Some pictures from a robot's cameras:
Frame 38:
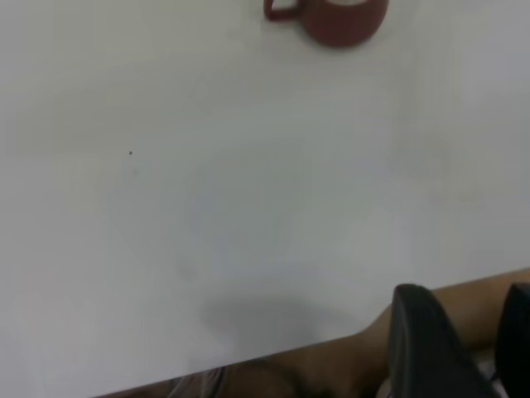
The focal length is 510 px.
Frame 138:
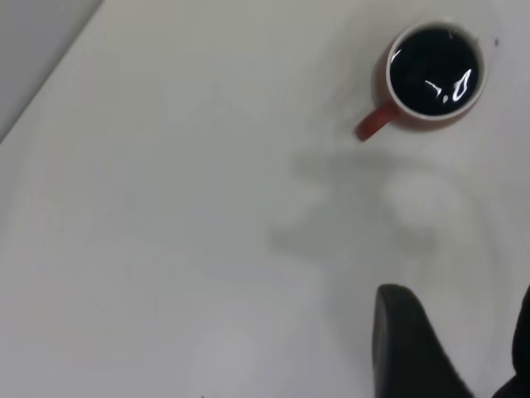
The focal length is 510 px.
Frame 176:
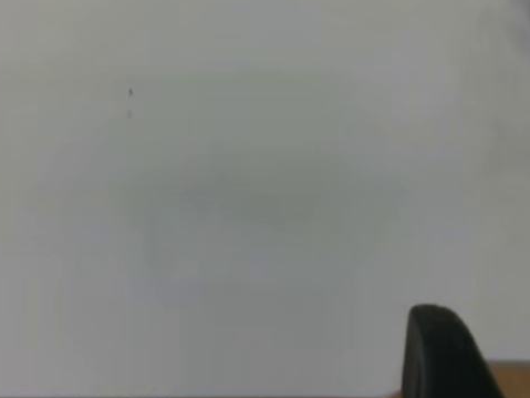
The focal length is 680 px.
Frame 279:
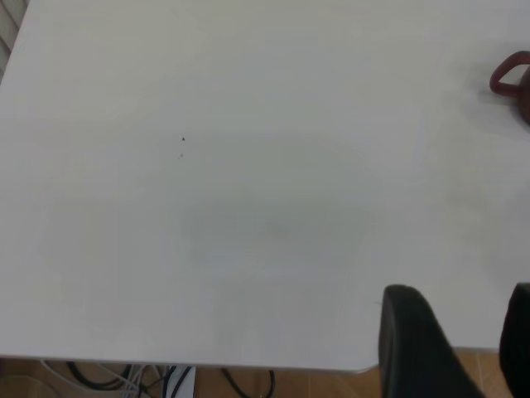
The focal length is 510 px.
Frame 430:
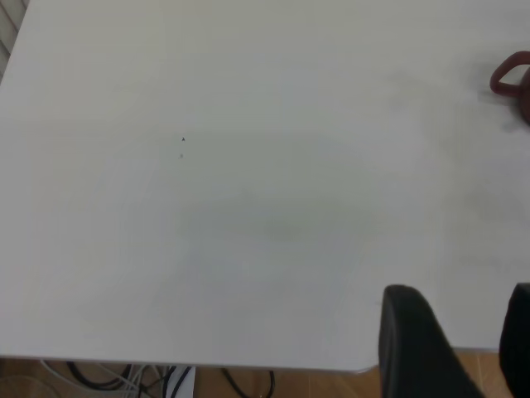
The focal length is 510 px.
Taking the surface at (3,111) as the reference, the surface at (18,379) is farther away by 0.585 meters.
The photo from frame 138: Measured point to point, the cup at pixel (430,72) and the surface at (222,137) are 0.215 meters apart.
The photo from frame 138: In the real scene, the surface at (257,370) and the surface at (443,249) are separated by 0.233 meters, point to point.
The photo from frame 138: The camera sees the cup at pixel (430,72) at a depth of 0.443 meters.
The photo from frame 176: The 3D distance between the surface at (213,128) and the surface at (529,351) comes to 0.269 meters.
